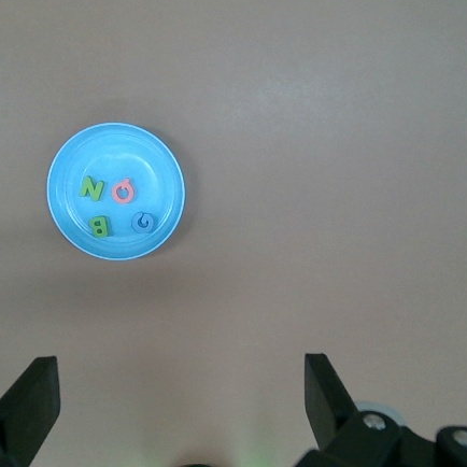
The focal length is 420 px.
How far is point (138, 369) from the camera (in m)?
0.661
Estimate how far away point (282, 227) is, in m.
0.627
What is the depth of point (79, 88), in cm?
60.2
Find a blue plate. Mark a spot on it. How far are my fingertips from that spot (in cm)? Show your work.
Where the fingertips would meet: pixel (181, 362), depth ≈ 16.4 cm
Blue plate: pixel (116, 184), depth ≈ 61.4 cm
Forward = object depth − fingertip depth = 61.4 − 16.4 = 45.0 cm
Right of the fingertips ≈ -12.5 cm
Down from the fingertips ≈ -9.8 cm
Straight-line distance = √(forward² + right² + down²) = √(45.0² + (-12.5)² + (-9.8)²) = 47.7 cm
